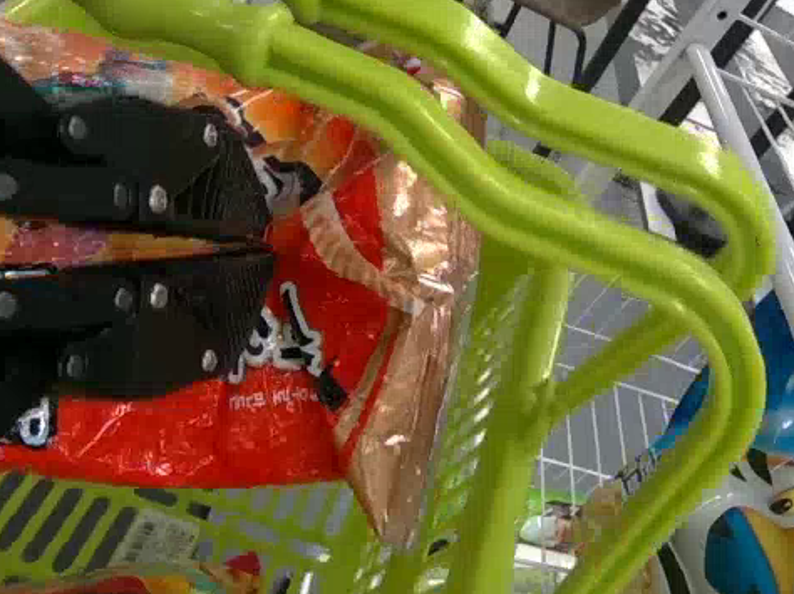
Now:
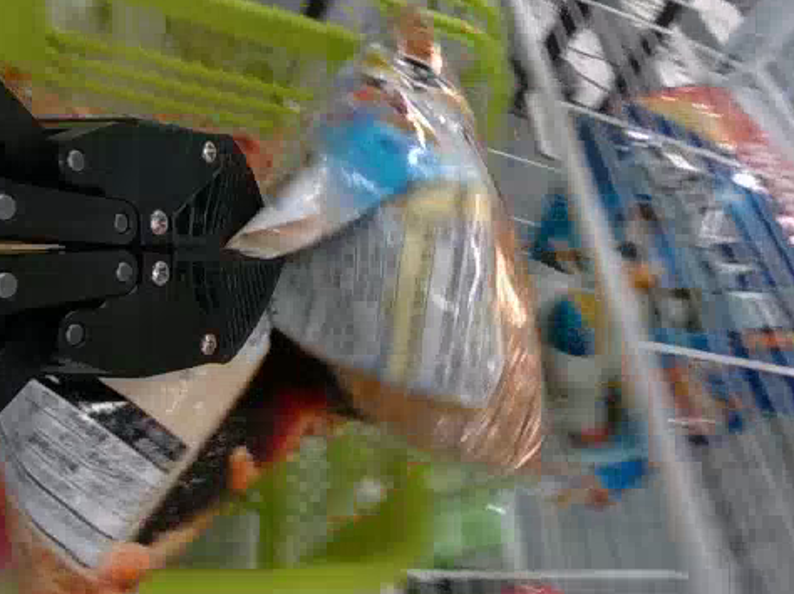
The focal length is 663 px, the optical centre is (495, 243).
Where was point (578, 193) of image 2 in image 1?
out of view
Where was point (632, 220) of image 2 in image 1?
out of view
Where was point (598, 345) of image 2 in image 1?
out of view
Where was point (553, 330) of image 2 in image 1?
[715, 563]
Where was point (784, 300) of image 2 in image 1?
out of view
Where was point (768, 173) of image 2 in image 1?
out of view
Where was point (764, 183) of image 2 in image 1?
out of view
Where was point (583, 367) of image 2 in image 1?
out of view
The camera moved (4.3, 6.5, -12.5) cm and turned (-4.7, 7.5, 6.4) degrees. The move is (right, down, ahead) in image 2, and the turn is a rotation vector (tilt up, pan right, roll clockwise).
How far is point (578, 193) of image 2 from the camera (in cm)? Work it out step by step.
Same point in image 1: out of view, so can't triangulate
Depth: about 30.6 cm
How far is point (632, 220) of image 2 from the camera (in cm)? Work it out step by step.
Same point in image 1: out of view, so can't triangulate
Depth: about 48.8 cm
